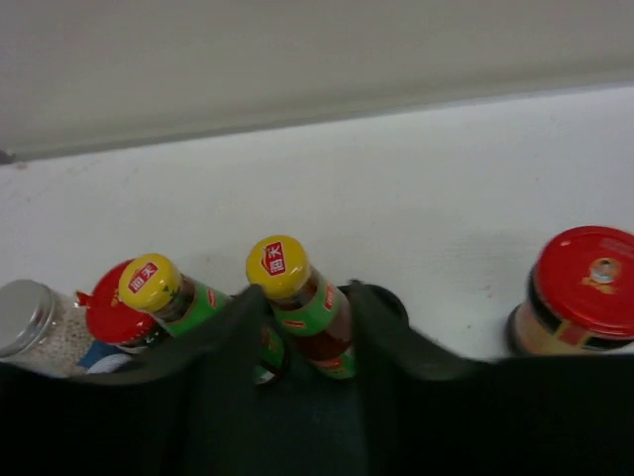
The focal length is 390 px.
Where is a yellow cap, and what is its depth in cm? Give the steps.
Pixel: (278, 267)
Edges: (254, 245), (302, 285)
Span in the image = √((302 - 254)² + (285 - 245)²) = 62 px
Physical span ≈ 3.2 cm
Depth = focal length × physical span / span in the image = 390 × 3.2 / 62 = 20.1 cm
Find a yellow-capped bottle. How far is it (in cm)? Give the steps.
Pixel: (311, 309)
Edges: (282, 325), (335, 287)
Span in the image = √((335 - 282)² + (325 - 287)²) = 65 px
Physical span ≈ 3.9 cm
Depth = focal length × physical span / span in the image = 390 × 3.9 / 65 = 23.4 cm
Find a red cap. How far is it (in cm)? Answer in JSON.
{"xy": [584, 270], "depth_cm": 21.4}
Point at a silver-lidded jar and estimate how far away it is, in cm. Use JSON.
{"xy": [45, 336], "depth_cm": 28.6}
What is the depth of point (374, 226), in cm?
41.9
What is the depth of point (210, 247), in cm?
46.1
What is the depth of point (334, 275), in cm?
40.2
